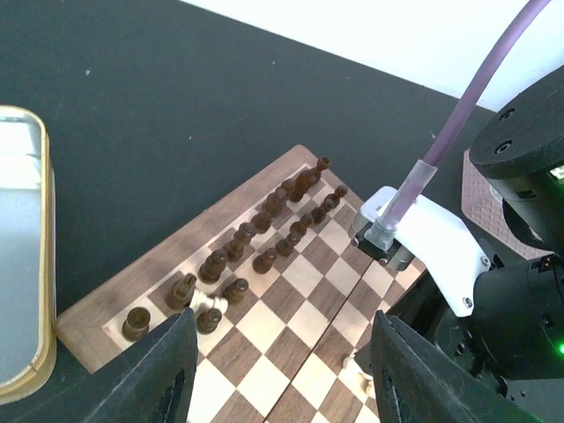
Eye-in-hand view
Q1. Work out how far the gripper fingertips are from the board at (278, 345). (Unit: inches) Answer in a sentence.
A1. The fingertips are 7.2 in from the board at (278, 345).

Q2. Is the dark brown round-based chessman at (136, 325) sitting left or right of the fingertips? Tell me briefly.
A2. Left, no doubt.

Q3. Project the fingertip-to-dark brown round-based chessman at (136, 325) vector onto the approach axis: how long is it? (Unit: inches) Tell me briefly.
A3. Looks like 3.2 in.

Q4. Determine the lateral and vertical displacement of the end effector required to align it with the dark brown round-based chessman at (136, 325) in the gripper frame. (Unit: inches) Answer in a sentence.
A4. The sideways and vertical offset from the gripper's axis to the dark brown round-based chessman at (136, 325) is 3.5 in left and 3.0 in down.

